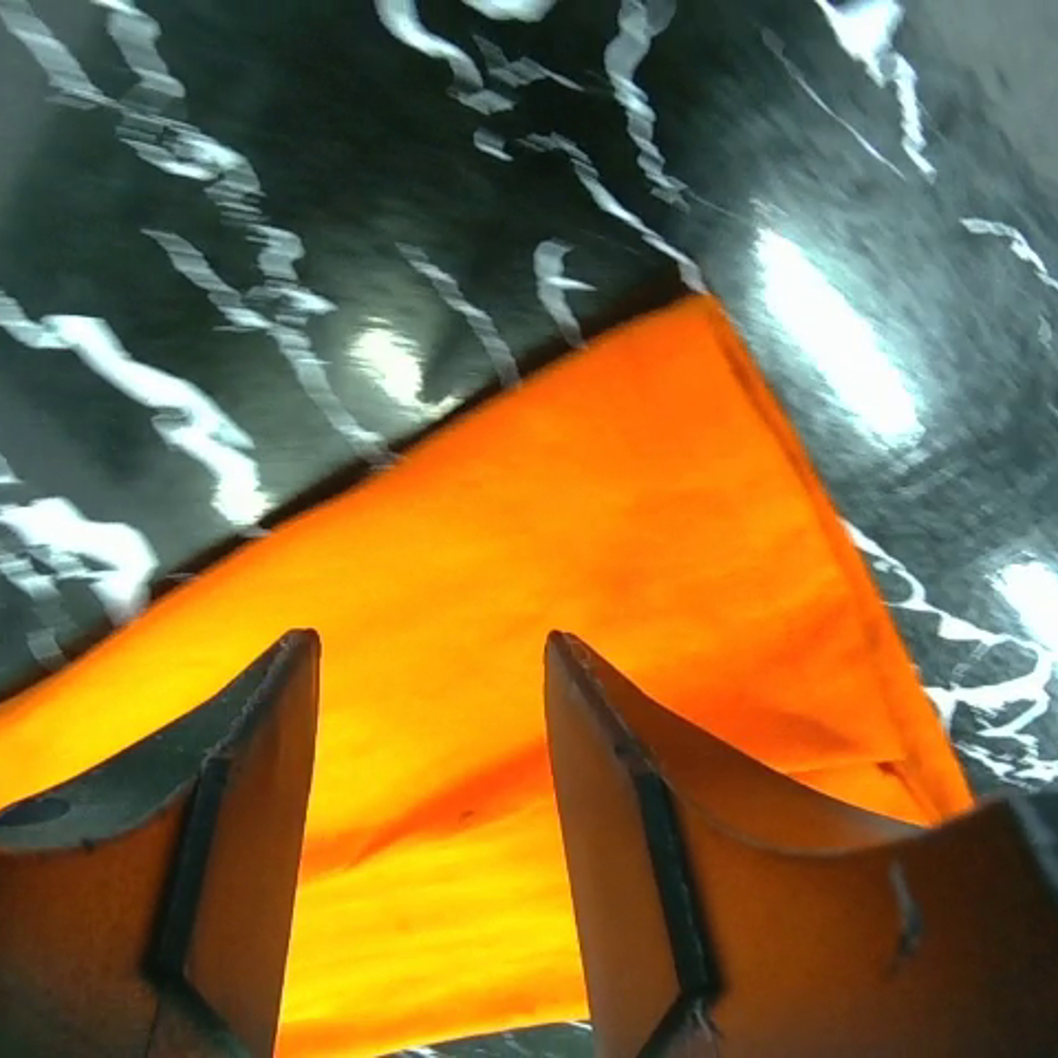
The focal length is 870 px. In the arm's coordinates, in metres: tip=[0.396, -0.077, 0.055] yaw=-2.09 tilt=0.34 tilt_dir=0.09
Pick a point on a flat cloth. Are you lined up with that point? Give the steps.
Flat cloth: pixel (607, 508)
Going straight down, the gripper lands at: (473, 510)
Offset right in the image ≈ 0.028 m
Offset up in the image ≈ 0.003 m
Image right, in the arm's axes = (cos(yaw), sin(yaw)) = (cos(-2.09), sin(-2.09)) = (-0.496, -0.868)
Image up, in the arm's axes = (-sin(yaw), cos(yaw)) = (0.868, -0.496)
Move = offset right × image right + offset up × image up = 0.028 × (-0.496, -0.868) + 0.003 × (0.868, -0.496) = (-0.011, -0.026) m
Goal = tip + move = (0.396, -0.077) + (-0.011, -0.026) = (0.385, -0.103) m
Length of the move = √((-0.011)² + (-0.026)²) = 0.028 m
Lined up (within 0.02 m)? 0.028 ≥ 0.02, so no
